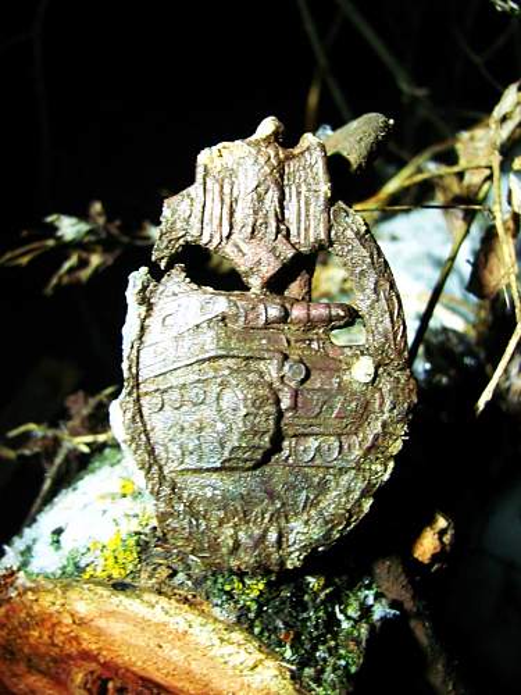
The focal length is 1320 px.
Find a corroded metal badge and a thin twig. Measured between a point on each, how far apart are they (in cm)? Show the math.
Corroded metal badge: pixel (261, 364), depth ≈ 17.0 cm
Thin twig: pixel (436, 293), depth ≈ 21.1 cm
Offset in the image plane ≈ 3.0 cm
Depth offset = 21.1 - 17.0 = 4.1 cm
Distance = sqrt(offset in the image plane^2 + depth offset^2) = sqrt(3.0^2 + 4.1^2) = 5.1 cm
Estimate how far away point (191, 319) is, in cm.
17.0
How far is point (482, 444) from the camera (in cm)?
22.4
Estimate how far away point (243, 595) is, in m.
0.17
